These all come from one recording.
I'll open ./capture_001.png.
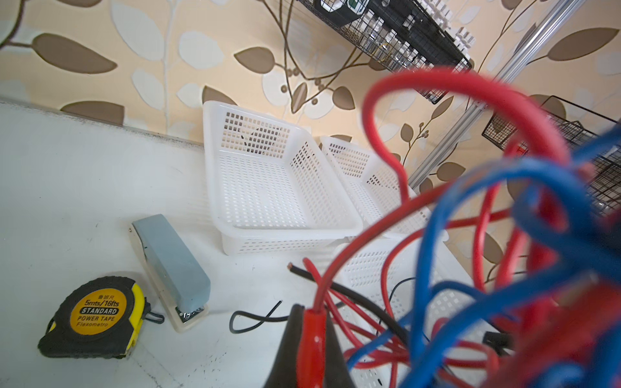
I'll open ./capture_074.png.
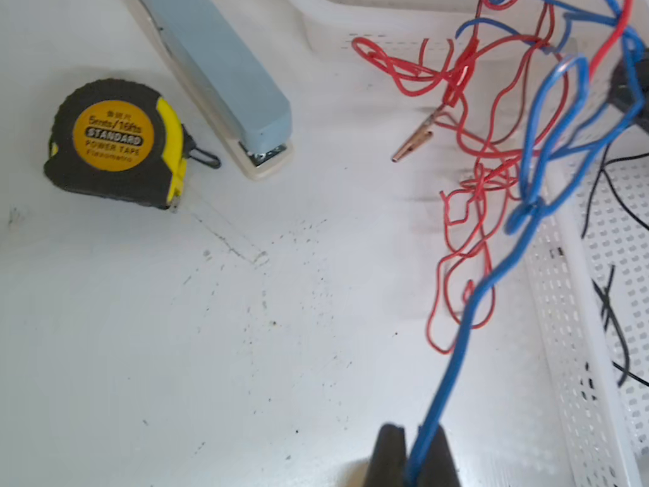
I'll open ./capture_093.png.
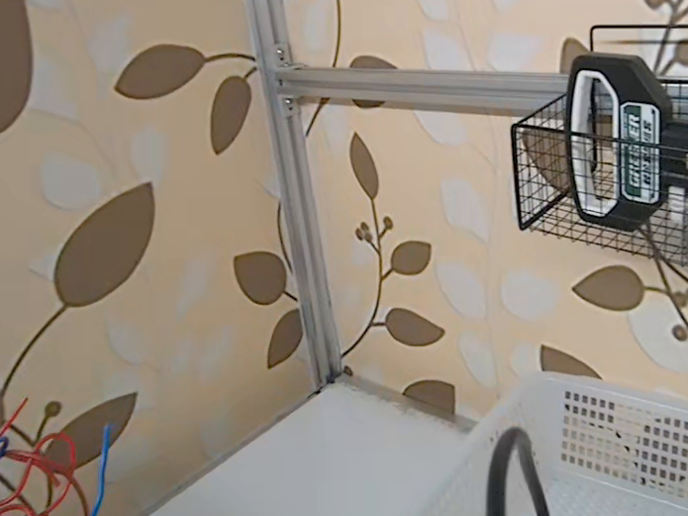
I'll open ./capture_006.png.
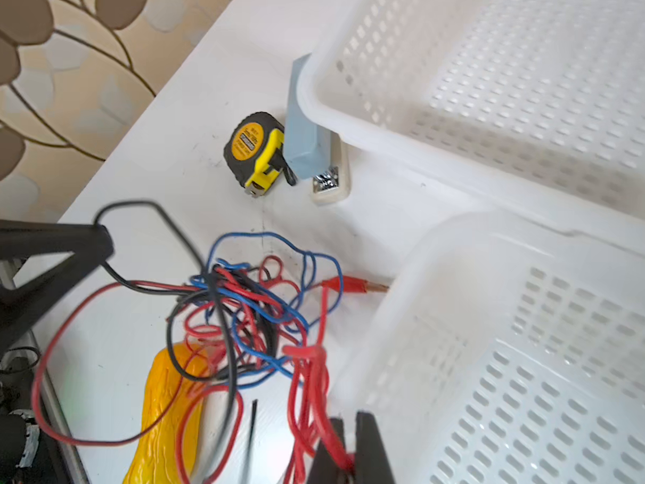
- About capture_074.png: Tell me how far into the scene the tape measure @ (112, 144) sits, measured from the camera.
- Around 11.0 inches.
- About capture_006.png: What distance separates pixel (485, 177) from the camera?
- Depth: 7.0 inches.
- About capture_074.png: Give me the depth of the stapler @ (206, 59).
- 10.7 inches.
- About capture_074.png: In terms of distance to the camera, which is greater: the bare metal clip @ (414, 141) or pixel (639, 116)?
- The more distant is the bare metal clip @ (414, 141).
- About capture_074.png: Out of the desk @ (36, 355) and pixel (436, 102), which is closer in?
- The desk @ (36, 355) is closest.
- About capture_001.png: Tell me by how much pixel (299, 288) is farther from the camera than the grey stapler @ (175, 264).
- Pixel (299, 288) is farther by 4.7 inches.
